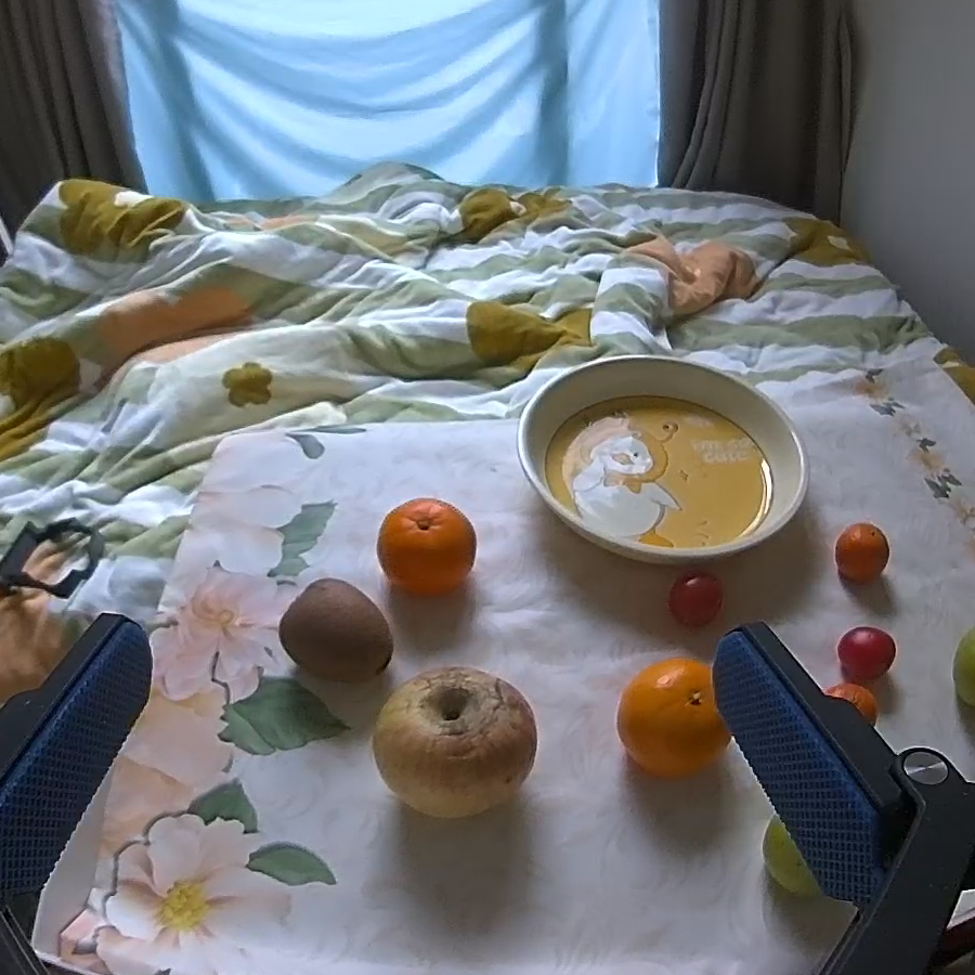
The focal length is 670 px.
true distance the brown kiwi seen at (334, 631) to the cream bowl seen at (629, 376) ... 30.1cm
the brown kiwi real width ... 5.9cm
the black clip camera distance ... 64.0cm
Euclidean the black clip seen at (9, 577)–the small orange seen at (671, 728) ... 70.4cm
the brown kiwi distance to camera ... 33.0cm
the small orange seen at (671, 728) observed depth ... 26.4cm
